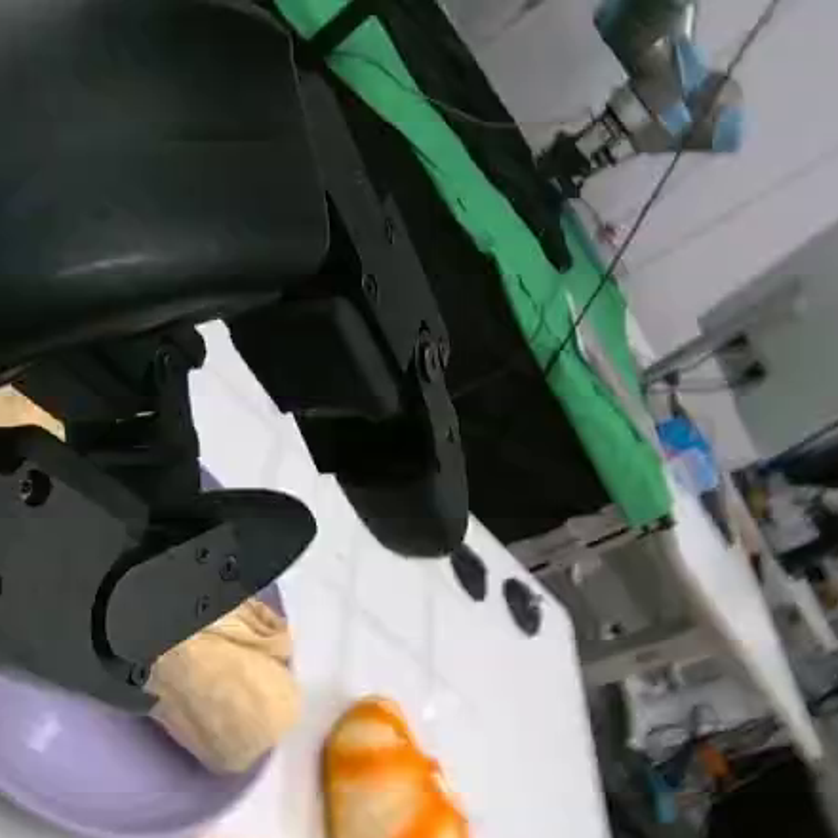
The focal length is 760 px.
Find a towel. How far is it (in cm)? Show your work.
Location: (223, 688)
Endpoints: (175, 740), (290, 634)
Size in pixels = sqrt((290 - 175)^2 + (740 - 634)^2) = 156 px
Actual size ≈ 6.5 cm
Distance = focal length * actual size / size in pixels = 760 * 6.5 / 156 = 31.7 cm
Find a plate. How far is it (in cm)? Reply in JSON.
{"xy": [73, 774], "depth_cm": 28.7}
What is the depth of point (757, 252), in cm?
181.3
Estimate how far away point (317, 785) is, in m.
0.390
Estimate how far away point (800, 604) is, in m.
2.184
